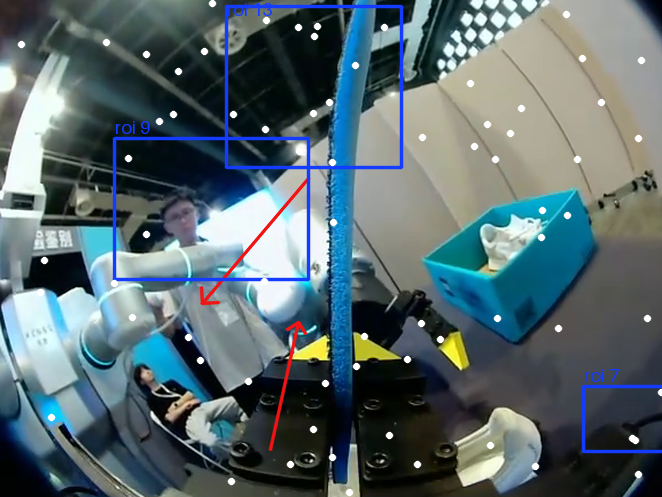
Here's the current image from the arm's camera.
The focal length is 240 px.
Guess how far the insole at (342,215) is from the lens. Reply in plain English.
The insole at (342,215) sits about 0.07 m away.
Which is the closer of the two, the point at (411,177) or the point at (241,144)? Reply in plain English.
The closer one is the point at (411,177).
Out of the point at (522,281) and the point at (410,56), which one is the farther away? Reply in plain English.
The point at (410,56) sits farther back.
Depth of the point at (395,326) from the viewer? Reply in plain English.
Its depth is about 0.27 m.
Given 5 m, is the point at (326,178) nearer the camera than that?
yep
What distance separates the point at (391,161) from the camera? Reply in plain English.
About 1.73 m.
